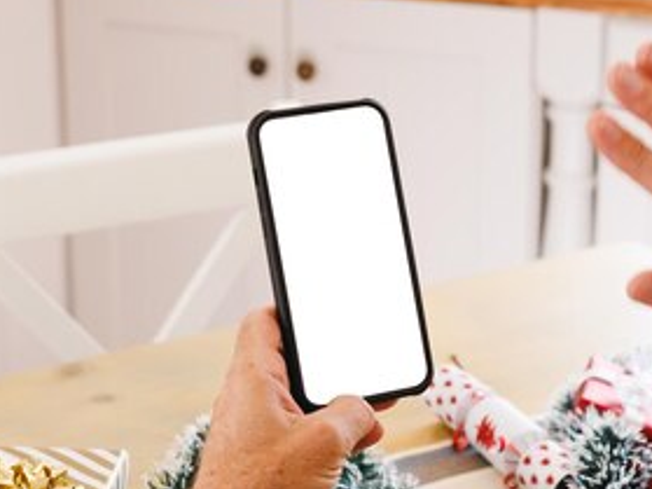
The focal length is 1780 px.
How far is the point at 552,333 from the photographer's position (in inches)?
56.6

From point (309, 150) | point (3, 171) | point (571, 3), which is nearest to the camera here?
point (309, 150)

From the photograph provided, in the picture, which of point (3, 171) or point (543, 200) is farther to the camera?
point (543, 200)

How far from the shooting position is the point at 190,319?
1.67 meters

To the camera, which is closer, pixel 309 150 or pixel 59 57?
pixel 309 150

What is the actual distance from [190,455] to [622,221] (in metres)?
1.37

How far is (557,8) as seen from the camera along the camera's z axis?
234cm

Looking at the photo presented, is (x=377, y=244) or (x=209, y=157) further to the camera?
(x=209, y=157)

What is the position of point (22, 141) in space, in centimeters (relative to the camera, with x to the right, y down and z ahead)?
(-45, -15, 270)

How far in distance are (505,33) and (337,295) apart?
137 cm

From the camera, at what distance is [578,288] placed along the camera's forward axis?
1.53m

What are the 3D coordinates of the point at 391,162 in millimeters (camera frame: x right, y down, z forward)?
(40, -50, 1086)

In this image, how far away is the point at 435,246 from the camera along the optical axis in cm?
256

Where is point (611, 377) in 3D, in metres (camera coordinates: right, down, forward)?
(0.20, 0.09, 1.25)

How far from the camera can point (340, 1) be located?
2.48 meters

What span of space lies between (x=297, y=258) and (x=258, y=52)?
60.4 inches

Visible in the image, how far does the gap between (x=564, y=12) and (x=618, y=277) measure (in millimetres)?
865

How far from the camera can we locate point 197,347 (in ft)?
4.70

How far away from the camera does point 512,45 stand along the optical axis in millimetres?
2383

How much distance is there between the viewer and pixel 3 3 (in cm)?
261

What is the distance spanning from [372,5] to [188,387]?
120cm

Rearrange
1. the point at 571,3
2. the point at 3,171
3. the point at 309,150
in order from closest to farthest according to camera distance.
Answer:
the point at 309,150 < the point at 3,171 < the point at 571,3

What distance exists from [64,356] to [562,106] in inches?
39.4
